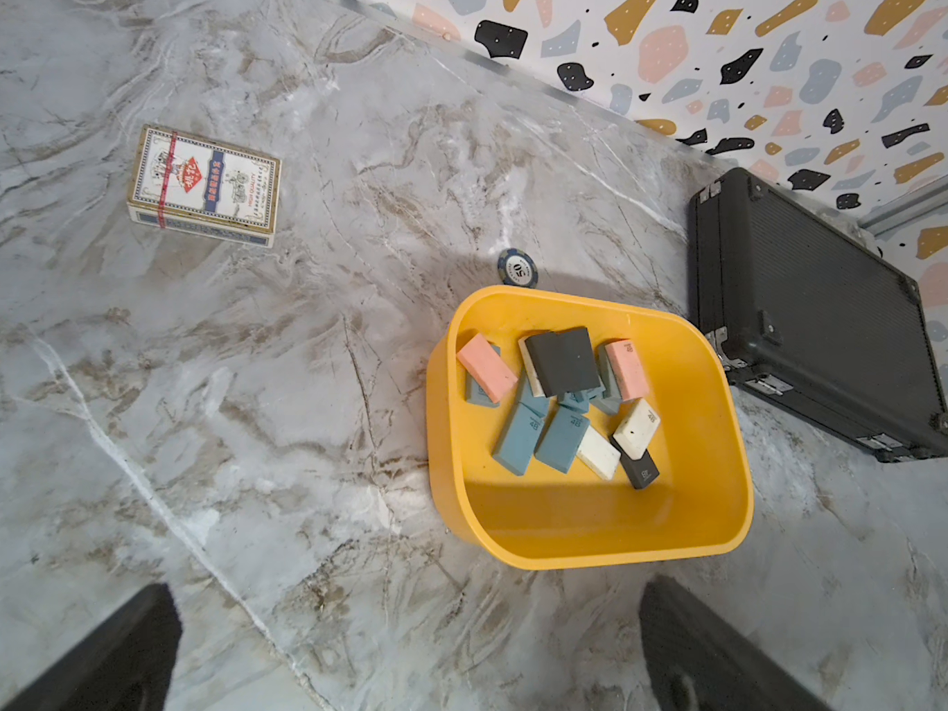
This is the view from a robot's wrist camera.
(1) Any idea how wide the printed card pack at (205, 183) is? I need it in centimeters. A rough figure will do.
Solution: 6cm
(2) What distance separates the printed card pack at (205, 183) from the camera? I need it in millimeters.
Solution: 306mm
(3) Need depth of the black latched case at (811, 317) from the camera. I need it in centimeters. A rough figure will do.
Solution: 45cm
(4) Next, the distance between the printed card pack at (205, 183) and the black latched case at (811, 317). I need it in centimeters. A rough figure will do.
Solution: 54cm
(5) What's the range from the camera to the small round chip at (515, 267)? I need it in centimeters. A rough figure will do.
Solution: 41cm
